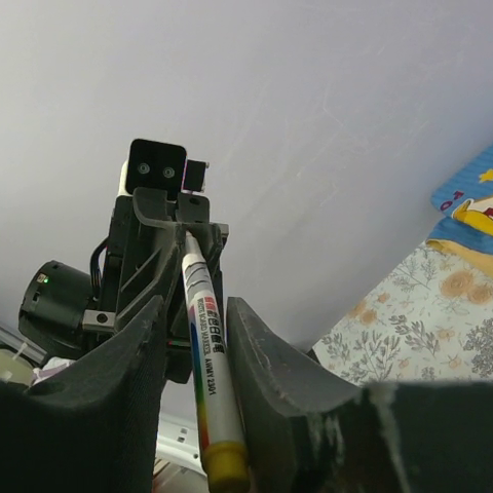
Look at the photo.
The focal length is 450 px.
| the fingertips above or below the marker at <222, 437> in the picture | above |
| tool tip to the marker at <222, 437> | 5.7cm |
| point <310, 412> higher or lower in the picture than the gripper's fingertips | lower |
